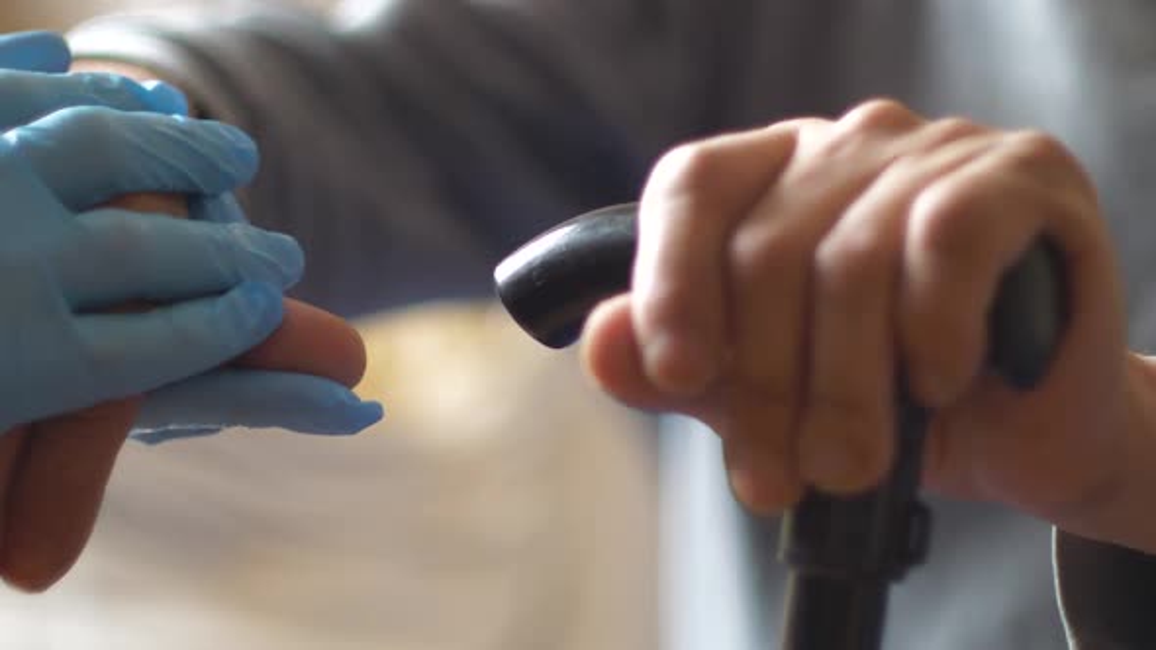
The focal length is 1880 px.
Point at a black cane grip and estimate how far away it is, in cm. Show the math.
Pixel: (608, 263)
Endpoints: (498, 267), (1062, 318)
Apparent span = sqrt((1062 - 498)**2 + (318 - 267)**2) = 566 px
Actual span ~ 12.0 cm
Distance = focal length * actual span / apparent span = 1880 * 12.0 / 566 = 39.9 cm
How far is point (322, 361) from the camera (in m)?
0.536
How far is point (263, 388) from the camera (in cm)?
52.4
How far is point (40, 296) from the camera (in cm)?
48.0
